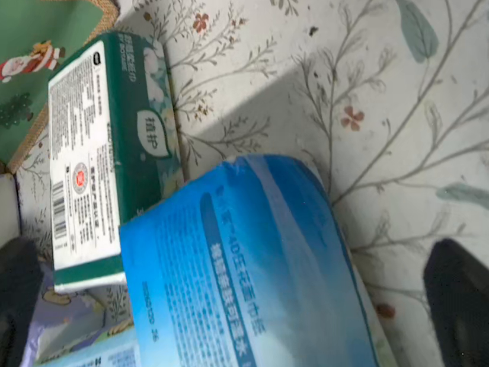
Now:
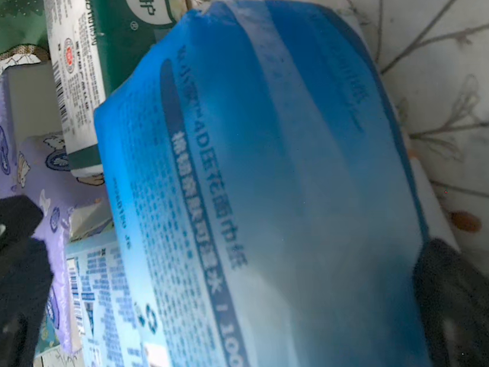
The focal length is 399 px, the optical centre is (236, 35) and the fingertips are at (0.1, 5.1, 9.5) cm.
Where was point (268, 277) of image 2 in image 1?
[279, 338]
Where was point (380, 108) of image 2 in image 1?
[334, 231]
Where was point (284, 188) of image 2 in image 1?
[285, 282]
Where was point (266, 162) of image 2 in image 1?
[274, 264]
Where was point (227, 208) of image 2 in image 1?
[252, 295]
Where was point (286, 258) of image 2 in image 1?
[290, 326]
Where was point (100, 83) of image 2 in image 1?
[115, 204]
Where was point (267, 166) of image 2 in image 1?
[274, 267]
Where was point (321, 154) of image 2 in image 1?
[304, 260]
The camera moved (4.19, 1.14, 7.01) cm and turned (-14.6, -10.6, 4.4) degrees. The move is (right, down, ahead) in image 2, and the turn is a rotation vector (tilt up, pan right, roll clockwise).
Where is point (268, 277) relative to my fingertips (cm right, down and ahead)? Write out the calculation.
Same point in image 1: (279, 338)
Lens distortion: small
With the camera's turn undone = (279, 338) rotated by (14.6, 10.6, -4.4) degrees = (362, 203)
Parallax in x = 362 - 268 = 94 px
Pixels from centre = 362 - 236 = 126 px
Depth = (focal length * move right - pixels from centre * move ahead) / parallax = (399 * 4.19 - 126 * 7.01) / 94 = (1671.81 - 883.26) / 94 = 788.55 / 94 = 8.4 cm
Right of the camera ~ 0.7 cm
Down from the camera ~ 4.7 cm
Offset = (right, down, depth) - fingertips = (0.7, 4.7, 8.4) - (0.1, 5.1, 9.5) = (0.6, -0.4, -1.1) cm
Between the fingers? yes
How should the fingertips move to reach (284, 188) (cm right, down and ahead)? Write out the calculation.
Same point in image 1: (285, 282)
Lens distortion: small
With the camera's turn undone = (285, 282) rotated by (14.6, 10.6, -4.4) degrees = (367, 158)
Parallax in x = 367 - 284 = 83 px
Pixels from centre = 367 - 236 = 131 px
Depth = (focal length * move right - pixels from centre * move ahead) / parallax = (399 * 4.19 - 131 * 7.01) / 83 = (1671.81 - 918.31) / 83 = 753.5 / 83 = 9.1 cm
Right of the camera ~ 1.1 cm
Down from the camera ~ 3.3 cm
Offset = (right, down, depth) - fingertips = (1.1, 3.3, 9.1) - (0.1, 5.1, 9.5) = (1.0, -1.8, -0.4) cm
Between the fingers? no
